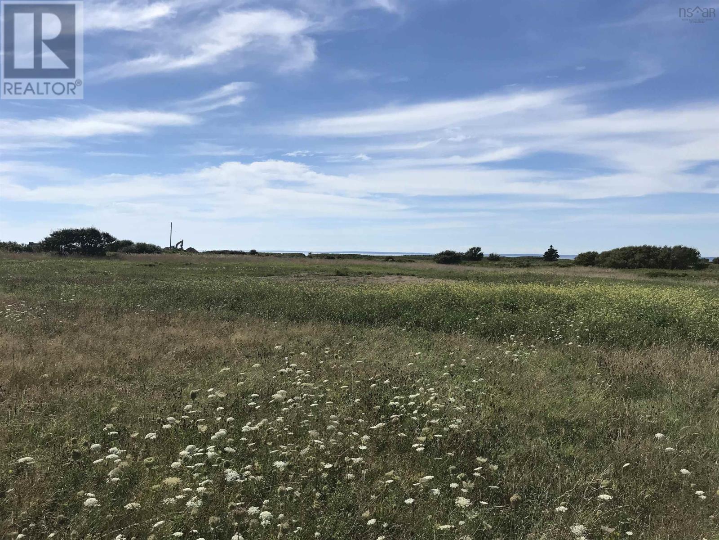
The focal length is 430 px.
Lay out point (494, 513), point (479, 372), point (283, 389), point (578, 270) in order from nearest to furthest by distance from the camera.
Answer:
point (494, 513) < point (283, 389) < point (479, 372) < point (578, 270)

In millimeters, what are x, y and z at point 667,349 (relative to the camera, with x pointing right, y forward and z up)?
(6839, 9477, -1774)

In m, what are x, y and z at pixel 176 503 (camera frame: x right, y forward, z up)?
(-1.54, 3.59, -1.97)

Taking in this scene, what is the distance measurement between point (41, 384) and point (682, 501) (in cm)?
815

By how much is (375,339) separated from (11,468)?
7641 millimetres

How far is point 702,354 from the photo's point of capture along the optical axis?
8852 millimetres

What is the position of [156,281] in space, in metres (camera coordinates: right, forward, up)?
(-11.78, 24.75, -0.64)

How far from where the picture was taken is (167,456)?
4391mm

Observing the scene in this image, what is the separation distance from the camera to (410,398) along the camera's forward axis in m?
5.95

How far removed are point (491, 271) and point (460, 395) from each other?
39.1 metres

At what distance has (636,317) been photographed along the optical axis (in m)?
12.4

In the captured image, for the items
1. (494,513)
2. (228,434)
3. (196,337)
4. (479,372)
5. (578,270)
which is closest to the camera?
(494,513)

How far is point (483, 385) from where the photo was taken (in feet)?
22.5

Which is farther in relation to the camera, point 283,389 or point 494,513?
point 283,389

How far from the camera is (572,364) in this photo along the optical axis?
8.61m

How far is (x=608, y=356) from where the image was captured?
898 centimetres

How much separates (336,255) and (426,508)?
75.1 m

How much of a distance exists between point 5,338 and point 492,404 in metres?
9.97

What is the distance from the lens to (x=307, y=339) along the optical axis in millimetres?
10219

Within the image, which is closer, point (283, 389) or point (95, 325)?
point (283, 389)

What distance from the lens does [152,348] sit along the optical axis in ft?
29.1

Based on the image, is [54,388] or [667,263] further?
[667,263]

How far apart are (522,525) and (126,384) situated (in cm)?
593
